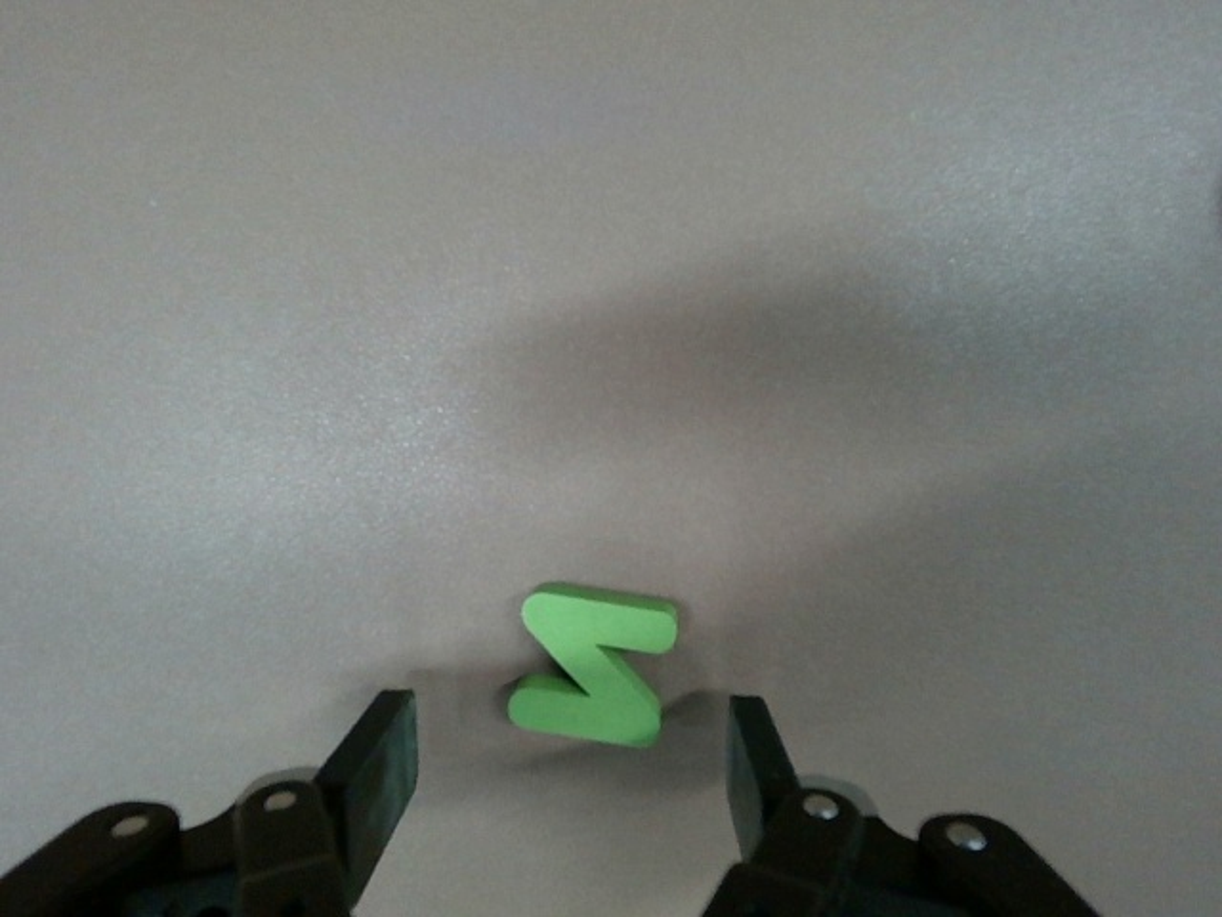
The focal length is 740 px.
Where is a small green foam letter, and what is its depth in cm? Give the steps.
Location: (608, 705)
Endpoints: (581, 738), (604, 591)
Apparent size = √((604 - 581)² + (738 - 591)²) = 149 px
True size ≈ 3.1 cm
Depth = focal length × true size / apparent size = 740 × 3.1 / 149 = 15.4 cm
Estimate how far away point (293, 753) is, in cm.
16.3
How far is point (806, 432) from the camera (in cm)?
15.3
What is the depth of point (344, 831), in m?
0.12
